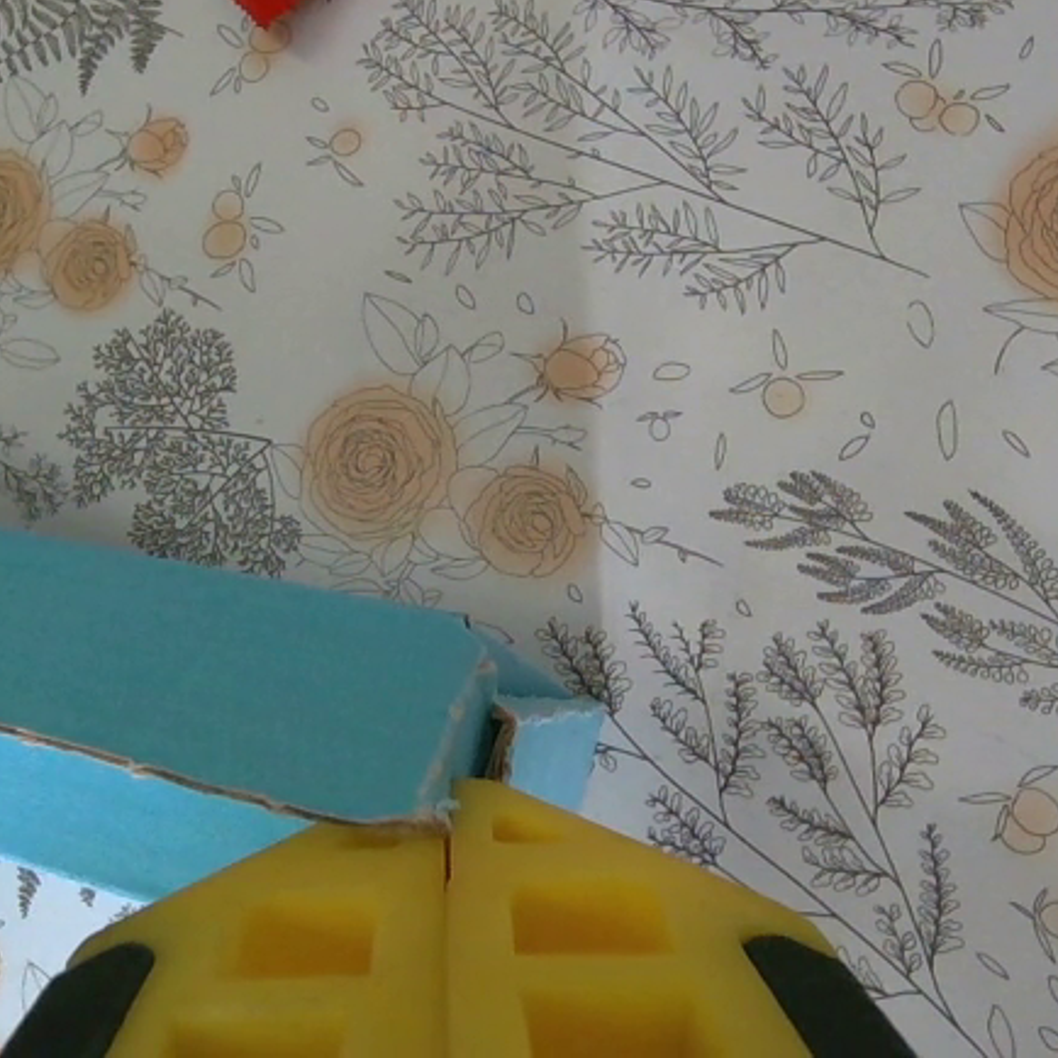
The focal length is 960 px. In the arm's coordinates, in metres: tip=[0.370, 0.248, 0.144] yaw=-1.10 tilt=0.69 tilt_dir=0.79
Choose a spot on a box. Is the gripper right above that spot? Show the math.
Box: pixel (86, 642)
Spot straight below the gripper: (584, 743)
Error right in the image ~ -0.034 m
Error up in the image ~ 0.019 m
Image right, in the arm's axes = (cos(yaw), sin(yaw)) = (cos(-1.10), sin(-1.10)) = (0.454, -0.891)
Image up, in the arm's axes = (-sin(yaw), cos(yaw)) = (0.891, 0.454)
Move = error right * image right + error up * image up = -0.034 * (0.454, -0.891) + 0.019 * (0.891, 0.454) = (0.001, 0.039) m
Target = tip + move = (0.370, 0.248) + (0.001, 0.039) = (0.371, 0.287) m
Length of the move = sqrt(0.001**2 + 0.039**2) = 0.039 m
Lined up (within 0.02 m)? 0.039 >= 0.02, so no
